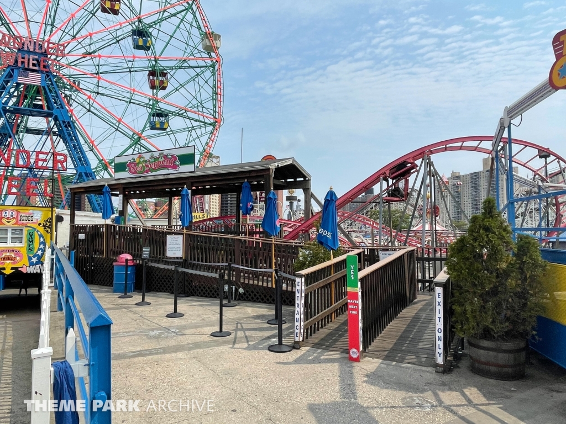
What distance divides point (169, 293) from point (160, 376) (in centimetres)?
690

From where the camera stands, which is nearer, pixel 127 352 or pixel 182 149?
pixel 127 352

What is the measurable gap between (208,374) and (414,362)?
8.99 ft

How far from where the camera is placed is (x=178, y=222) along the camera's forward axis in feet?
130

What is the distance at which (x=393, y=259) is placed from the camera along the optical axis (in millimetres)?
7539

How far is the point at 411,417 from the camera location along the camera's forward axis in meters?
3.66

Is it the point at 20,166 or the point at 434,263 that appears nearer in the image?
the point at 434,263

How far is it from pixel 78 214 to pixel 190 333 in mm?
23580

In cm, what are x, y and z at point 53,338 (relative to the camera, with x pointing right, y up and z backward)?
(-400, -220, -661)

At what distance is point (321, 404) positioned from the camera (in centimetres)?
393

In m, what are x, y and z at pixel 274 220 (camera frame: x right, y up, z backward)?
(-0.23, -0.23, -10.71)

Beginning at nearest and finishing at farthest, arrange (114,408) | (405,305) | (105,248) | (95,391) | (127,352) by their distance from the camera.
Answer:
(95,391) → (114,408) → (127,352) → (405,305) → (105,248)

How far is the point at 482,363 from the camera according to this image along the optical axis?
4.64m

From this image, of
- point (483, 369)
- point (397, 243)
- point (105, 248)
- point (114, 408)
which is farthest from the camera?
point (397, 243)

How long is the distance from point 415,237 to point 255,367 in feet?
82.8

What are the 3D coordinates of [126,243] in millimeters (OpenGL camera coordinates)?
(-5287, -1076, -12859)

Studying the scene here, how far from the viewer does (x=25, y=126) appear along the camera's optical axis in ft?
103

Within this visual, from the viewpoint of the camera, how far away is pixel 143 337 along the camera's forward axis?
654 cm

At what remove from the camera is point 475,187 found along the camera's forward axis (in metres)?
79.8

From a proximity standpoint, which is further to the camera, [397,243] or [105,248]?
[397,243]

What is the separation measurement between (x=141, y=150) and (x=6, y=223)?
24765 millimetres

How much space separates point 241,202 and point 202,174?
1.78m

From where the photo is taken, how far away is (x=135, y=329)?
7062 millimetres
